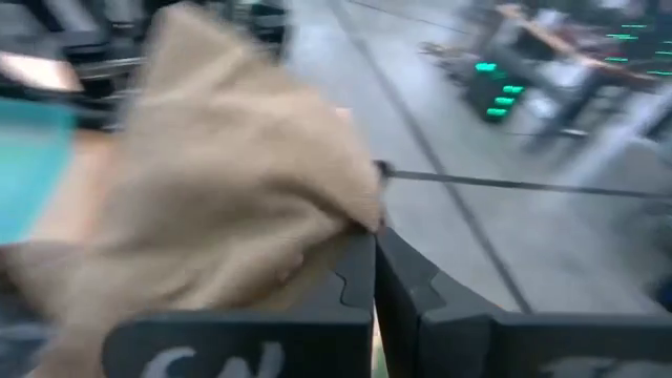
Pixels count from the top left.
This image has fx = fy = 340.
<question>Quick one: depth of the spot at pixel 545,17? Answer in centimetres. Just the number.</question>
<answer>288</answer>
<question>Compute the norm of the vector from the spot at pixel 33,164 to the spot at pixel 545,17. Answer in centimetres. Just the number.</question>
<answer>357</answer>
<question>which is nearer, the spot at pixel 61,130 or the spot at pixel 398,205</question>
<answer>spot at pixel 61,130</answer>
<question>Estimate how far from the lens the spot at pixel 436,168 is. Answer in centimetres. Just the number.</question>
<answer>237</answer>
